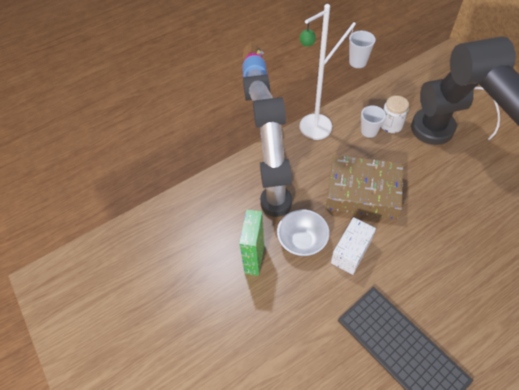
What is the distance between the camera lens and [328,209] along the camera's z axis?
1296 mm

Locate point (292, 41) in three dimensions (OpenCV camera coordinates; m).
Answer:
(0.203, -0.950, 2.775)

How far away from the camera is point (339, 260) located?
1.168m

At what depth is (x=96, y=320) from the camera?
1147 millimetres

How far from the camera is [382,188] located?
4.133 feet

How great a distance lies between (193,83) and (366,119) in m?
1.430

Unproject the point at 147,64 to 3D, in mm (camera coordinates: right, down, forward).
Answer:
(-673, -785, 2709)

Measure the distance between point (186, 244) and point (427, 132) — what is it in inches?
31.99

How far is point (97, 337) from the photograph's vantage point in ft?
3.683

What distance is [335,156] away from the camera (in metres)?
1.327

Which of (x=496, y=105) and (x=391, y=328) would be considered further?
(x=496, y=105)

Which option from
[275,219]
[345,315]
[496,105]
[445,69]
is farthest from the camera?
[445,69]

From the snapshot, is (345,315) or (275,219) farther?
(275,219)

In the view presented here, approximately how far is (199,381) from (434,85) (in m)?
1.009

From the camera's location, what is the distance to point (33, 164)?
2.322 m

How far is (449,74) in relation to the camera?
3.999 feet

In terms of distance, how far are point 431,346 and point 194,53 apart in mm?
2235
